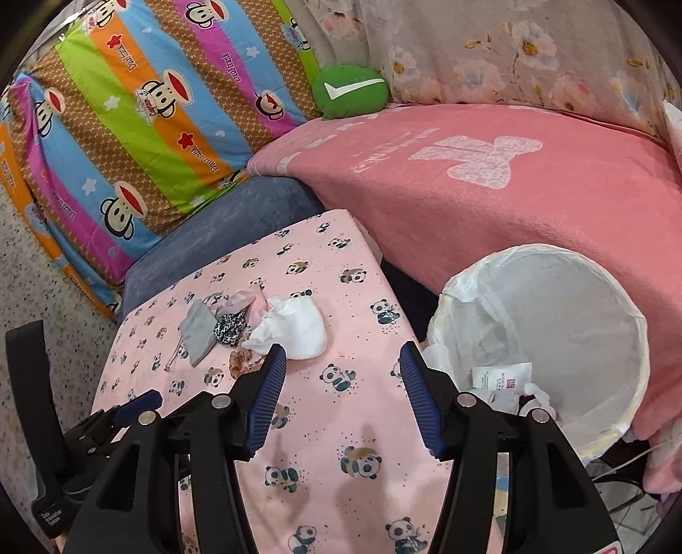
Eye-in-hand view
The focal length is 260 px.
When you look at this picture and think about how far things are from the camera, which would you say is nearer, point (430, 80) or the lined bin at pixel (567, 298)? the lined bin at pixel (567, 298)
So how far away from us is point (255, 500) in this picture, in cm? 17.6 centimetres
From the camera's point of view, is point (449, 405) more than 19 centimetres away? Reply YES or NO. NO
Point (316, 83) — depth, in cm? 96.5 centimetres
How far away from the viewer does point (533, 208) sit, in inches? 10.4 inches
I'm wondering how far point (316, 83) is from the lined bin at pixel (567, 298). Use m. 1.273 metres
